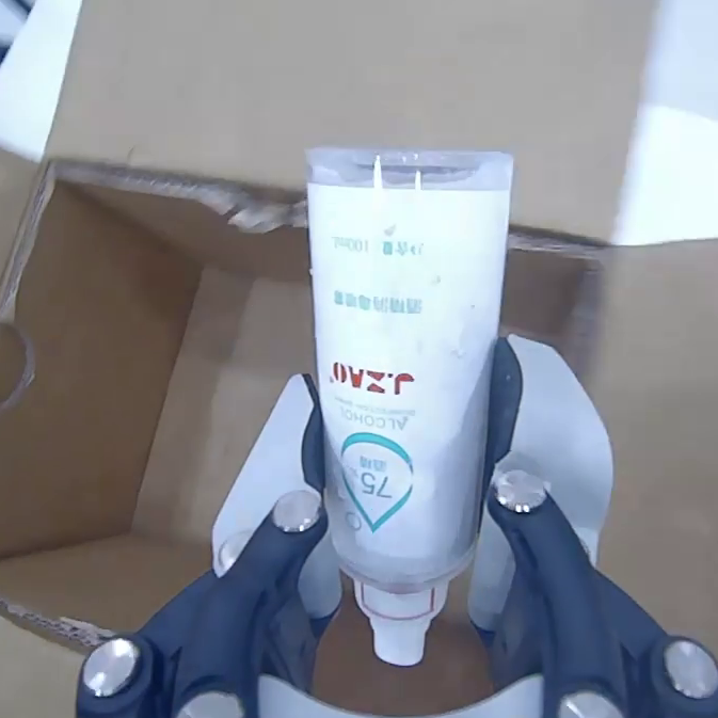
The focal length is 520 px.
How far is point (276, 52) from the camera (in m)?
0.257
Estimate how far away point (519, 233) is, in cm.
24.0
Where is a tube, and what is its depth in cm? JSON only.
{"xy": [398, 274], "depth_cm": 9.0}
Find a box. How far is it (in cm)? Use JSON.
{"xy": [110, 393], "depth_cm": 35.2}
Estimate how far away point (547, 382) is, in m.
0.102
